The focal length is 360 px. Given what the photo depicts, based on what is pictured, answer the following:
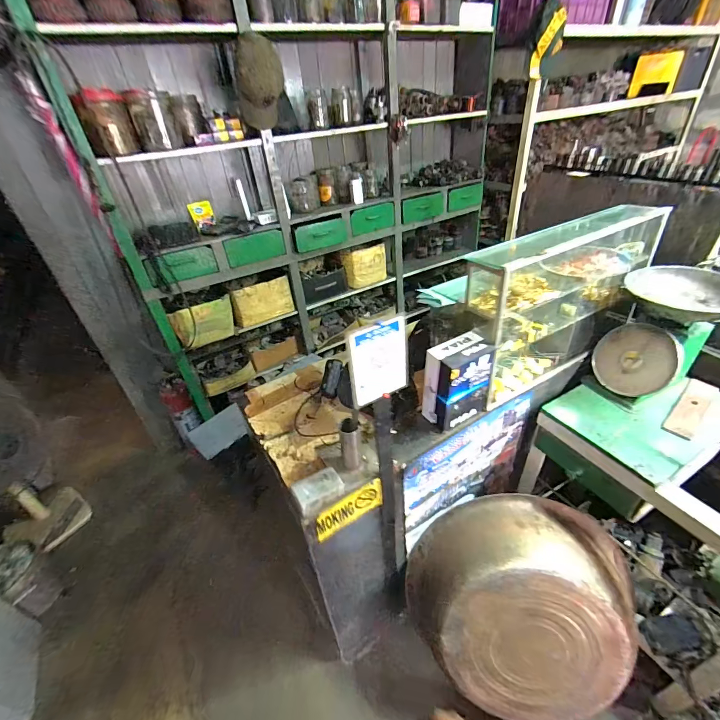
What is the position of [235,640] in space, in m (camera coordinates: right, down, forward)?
(-0.473, 1.068, 1.369)

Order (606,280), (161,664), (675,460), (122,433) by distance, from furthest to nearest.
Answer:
(122,433), (161,664), (606,280), (675,460)

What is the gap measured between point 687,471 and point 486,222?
1.880 m

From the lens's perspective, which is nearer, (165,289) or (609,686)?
(609,686)

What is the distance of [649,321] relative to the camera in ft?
3.256

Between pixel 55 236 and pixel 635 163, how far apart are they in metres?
2.156

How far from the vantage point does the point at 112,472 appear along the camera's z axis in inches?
78.06

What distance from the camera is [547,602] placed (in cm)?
92.2

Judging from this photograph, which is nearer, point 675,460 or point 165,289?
point 675,460

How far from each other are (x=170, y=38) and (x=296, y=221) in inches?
28.98

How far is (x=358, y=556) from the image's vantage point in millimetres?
955

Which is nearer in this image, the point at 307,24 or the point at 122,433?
the point at 307,24

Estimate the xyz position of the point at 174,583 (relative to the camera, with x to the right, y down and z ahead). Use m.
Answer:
(-0.799, 0.962, 1.550)

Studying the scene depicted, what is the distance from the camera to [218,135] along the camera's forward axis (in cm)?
147.5

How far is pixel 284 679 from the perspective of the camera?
1253 millimetres

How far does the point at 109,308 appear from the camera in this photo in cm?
161.2

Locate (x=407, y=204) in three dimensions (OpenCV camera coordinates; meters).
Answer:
(0.265, -0.864, 1.993)

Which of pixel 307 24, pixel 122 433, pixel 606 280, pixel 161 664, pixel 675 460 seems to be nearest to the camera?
pixel 675 460

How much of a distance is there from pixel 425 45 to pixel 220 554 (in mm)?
2800

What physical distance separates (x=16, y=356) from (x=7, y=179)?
943mm

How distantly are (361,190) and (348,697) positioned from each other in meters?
2.116

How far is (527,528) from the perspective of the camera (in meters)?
0.978

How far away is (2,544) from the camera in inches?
64.35
